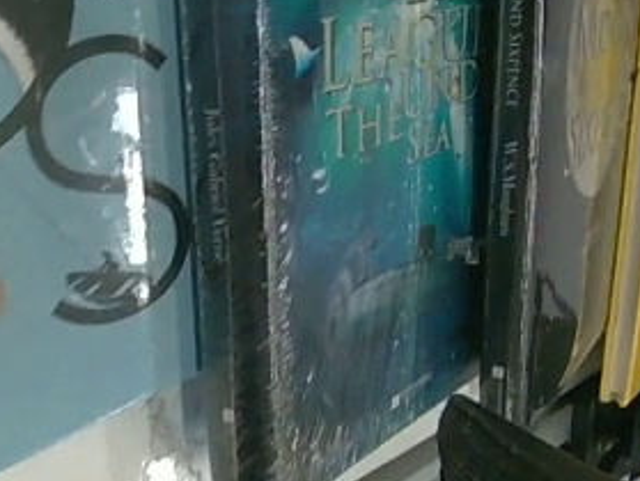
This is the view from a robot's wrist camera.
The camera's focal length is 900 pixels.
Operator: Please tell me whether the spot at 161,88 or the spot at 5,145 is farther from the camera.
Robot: the spot at 161,88
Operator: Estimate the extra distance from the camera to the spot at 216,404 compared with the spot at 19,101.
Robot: 0.054 m
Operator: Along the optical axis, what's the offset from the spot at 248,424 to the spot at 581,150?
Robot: 0.089 m
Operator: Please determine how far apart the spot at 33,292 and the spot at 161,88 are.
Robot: 0.062 m
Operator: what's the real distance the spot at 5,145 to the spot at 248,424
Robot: 0.103 m
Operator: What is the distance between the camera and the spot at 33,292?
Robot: 0.214 m
